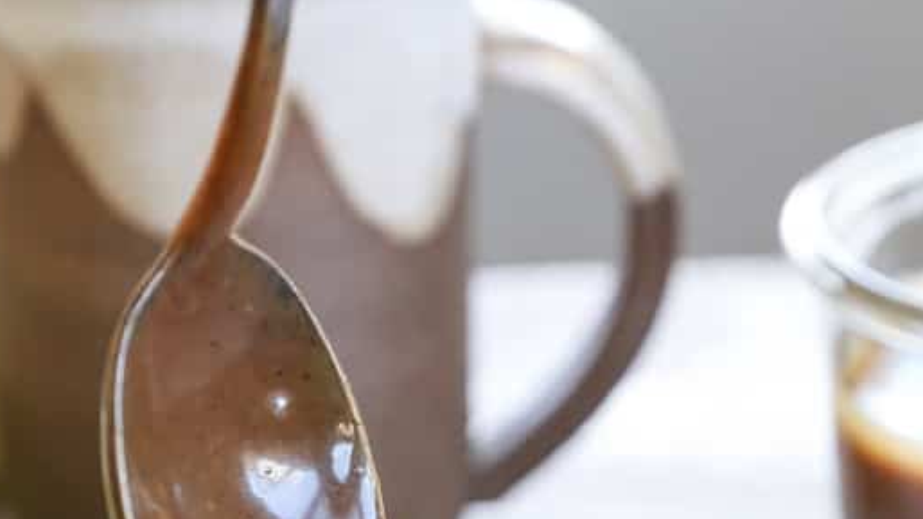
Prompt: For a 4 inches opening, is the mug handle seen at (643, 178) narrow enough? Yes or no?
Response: Yes

